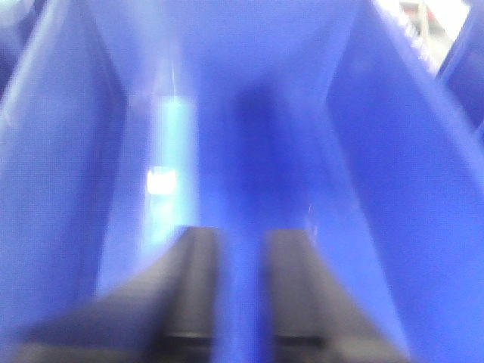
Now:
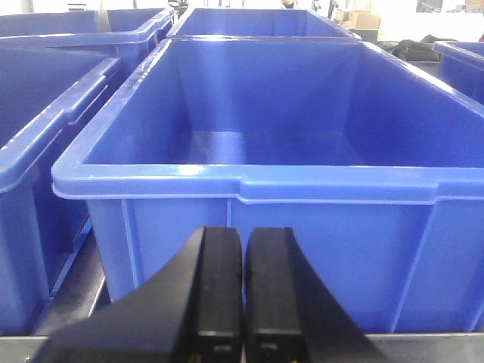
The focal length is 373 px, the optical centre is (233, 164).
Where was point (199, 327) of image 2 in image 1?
on the gripper
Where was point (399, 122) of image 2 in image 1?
[402, 161]
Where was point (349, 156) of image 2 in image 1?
[328, 150]
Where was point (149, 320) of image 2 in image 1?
on the gripper
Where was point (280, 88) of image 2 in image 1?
[247, 50]
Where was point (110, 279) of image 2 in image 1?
out of view
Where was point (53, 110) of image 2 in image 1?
out of view
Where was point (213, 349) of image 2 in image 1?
on the gripper
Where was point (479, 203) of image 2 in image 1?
out of view
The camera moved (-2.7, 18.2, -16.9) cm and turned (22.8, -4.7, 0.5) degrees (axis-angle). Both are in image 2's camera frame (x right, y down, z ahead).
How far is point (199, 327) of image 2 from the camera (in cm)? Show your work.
Same point in image 1: it moves with the camera, so can't triangulate
Depth by eye ≈ 7.6 cm
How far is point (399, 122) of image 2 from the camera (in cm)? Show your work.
Same point in image 1: (402, 161)
Lens distortion: small
Corrected for the turn = (402, 161) rotated by (-22.8, 4.7, -0.5) degrees = (457, 319)
Parallax in y = 319 - 122 = 197 px
Pixels from centre = 319 - 164 = 155 px
Depth = (focal length · move down - pixels from centre · move ahead) / parallax = (373 · 18.2 - 155 · (-16.9)) / 197 = (6788.6 - (-2619.5)) / 197 = 9408.1 / 197 = 47.8 cm
